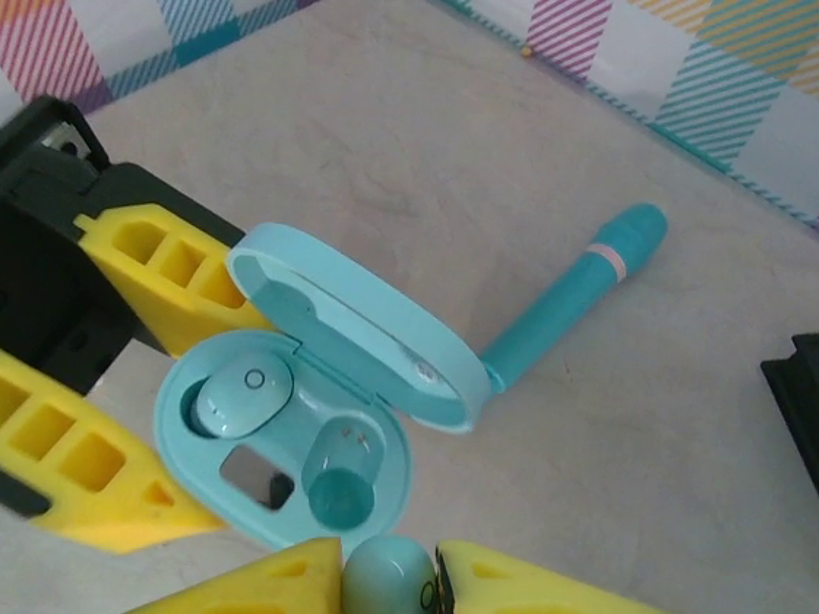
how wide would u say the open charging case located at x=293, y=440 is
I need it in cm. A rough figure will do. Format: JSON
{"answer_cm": 5}
